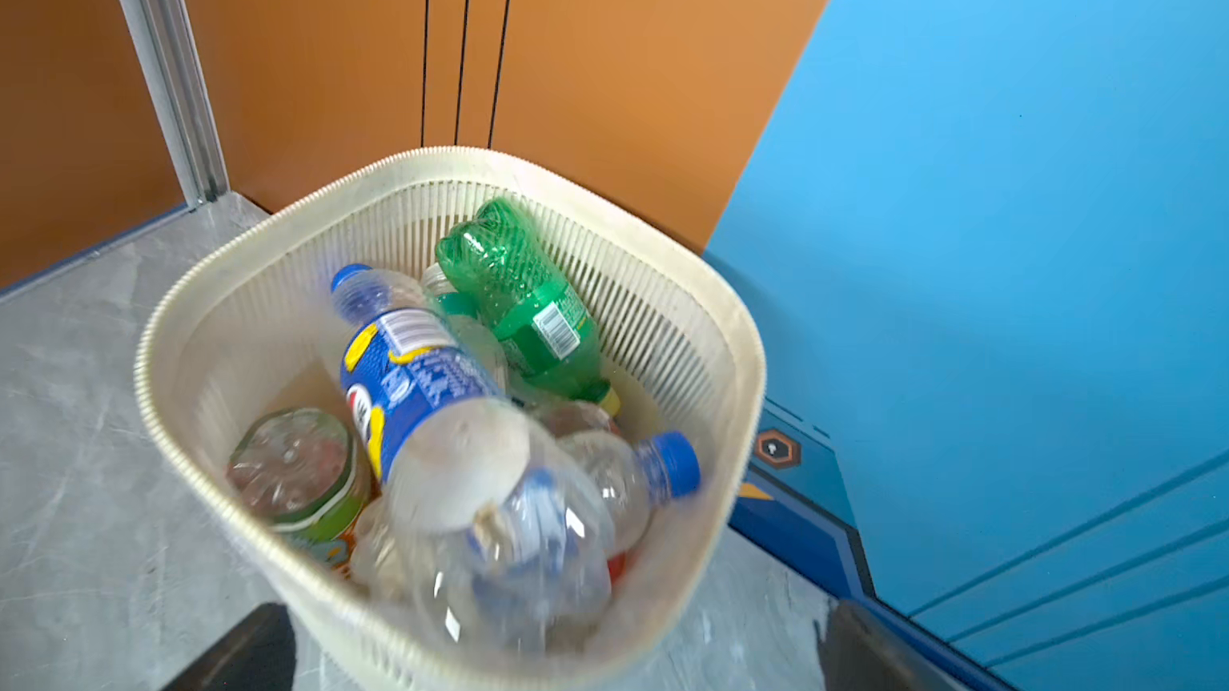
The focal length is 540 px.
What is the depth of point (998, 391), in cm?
36.5
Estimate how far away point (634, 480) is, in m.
0.249
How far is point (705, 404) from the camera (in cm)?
31.7
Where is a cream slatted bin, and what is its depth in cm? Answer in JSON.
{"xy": [247, 328], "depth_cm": 27.3}
